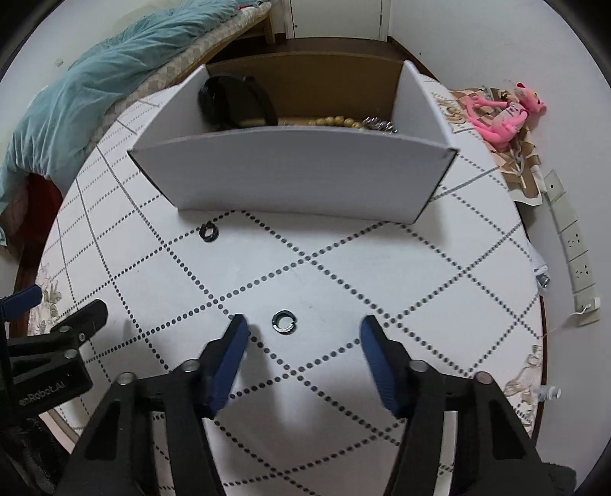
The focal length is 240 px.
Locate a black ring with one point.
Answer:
(209, 232)

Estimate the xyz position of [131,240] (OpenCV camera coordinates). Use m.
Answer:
(-0.146, -0.016, 0.160)

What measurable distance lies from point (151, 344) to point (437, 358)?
0.182 m

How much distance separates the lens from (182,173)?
4.83 inches

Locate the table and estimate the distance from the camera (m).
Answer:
[420, 275], 0.134 m

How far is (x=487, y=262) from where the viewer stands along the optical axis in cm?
13.3

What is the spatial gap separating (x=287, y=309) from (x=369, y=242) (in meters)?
0.065

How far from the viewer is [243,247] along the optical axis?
149mm

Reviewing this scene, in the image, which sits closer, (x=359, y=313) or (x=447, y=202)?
(x=359, y=313)

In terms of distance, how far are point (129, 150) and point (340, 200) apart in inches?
5.31

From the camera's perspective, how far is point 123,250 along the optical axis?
0.157 metres

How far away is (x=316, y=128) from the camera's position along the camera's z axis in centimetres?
8.9

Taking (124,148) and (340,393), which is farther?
(124,148)

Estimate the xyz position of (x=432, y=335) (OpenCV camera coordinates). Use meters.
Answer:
(0.076, 0.045, 0.120)

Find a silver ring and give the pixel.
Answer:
(282, 322)

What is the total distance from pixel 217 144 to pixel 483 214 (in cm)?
19.5

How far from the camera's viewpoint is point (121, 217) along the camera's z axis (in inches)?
6.76

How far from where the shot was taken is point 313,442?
0.102m

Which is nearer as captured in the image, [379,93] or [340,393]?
[340,393]

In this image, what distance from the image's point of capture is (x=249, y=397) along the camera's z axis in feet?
0.374

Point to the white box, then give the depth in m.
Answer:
(305, 171), 0.116 m
